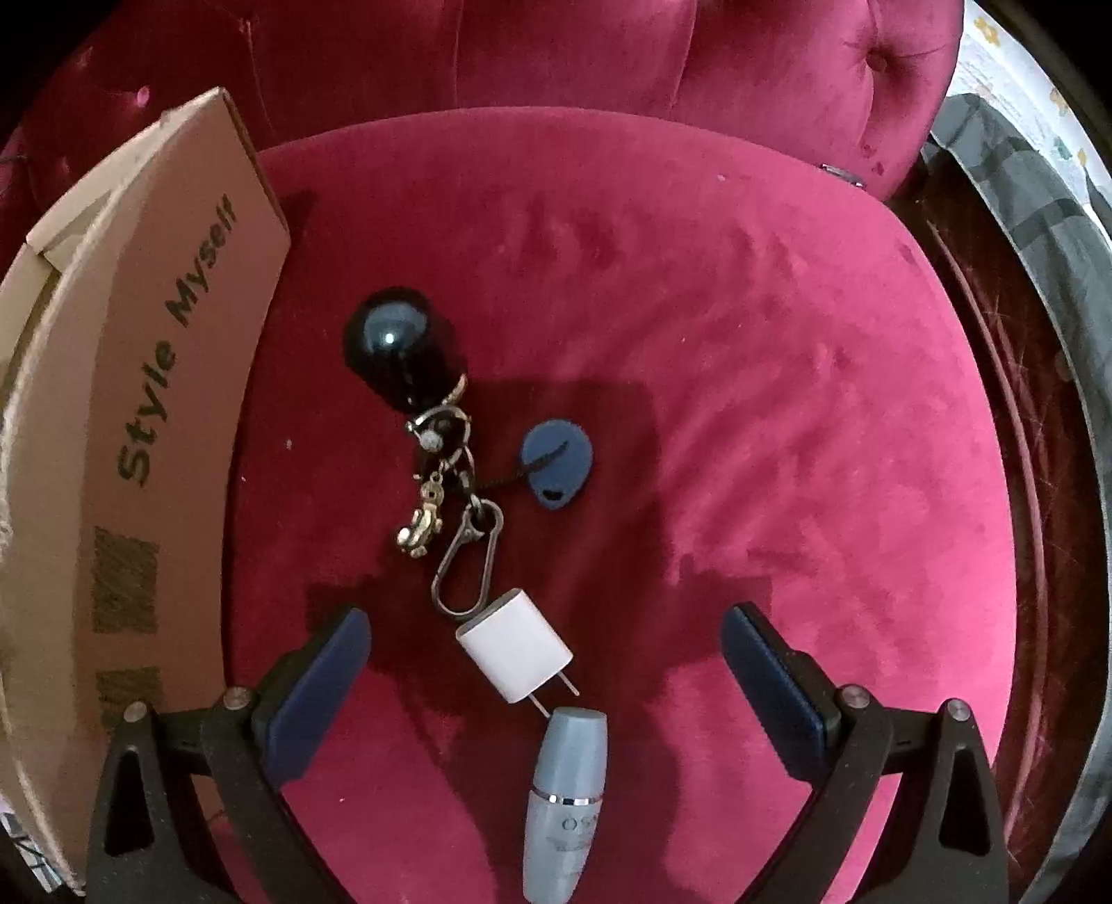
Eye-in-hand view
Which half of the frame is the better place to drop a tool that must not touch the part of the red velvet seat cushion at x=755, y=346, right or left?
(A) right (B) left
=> (B)
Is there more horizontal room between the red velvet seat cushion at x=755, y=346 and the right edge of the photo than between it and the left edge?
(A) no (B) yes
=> (A)
